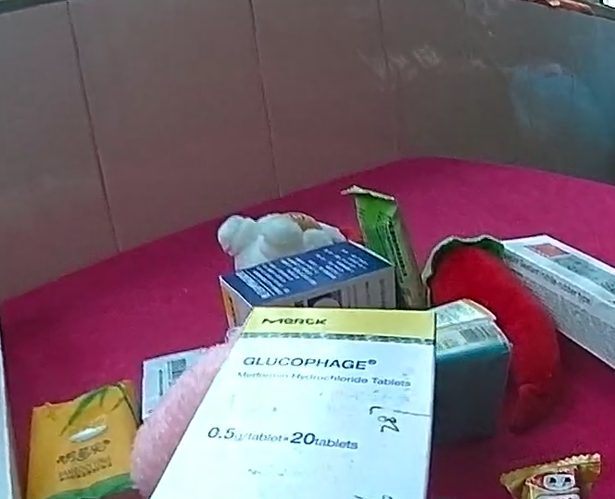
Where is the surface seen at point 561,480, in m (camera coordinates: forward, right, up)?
(0.172, 0.090, -0.076)

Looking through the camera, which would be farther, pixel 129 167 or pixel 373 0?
pixel 373 0

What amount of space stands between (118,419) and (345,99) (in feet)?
1.771

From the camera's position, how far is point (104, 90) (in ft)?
1.602

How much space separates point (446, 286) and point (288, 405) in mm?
194

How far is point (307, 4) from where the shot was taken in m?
0.619

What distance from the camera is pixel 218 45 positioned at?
556 millimetres

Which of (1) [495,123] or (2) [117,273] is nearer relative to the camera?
(2) [117,273]

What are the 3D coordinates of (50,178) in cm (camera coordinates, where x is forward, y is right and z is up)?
(46.8, -22.4, 7.1)

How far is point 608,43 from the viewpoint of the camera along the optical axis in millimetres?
1194

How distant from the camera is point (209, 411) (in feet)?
0.392

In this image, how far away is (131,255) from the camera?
1.687ft

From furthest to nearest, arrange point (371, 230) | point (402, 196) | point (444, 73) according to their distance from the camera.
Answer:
point (444, 73) → point (402, 196) → point (371, 230)

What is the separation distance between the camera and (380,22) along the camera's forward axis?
0.696 m

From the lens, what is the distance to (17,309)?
431mm

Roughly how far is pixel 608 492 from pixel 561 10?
109.2 cm

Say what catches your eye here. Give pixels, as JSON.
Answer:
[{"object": "red plush pepper", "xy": [513, 327]}]

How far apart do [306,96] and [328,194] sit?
0.391 ft
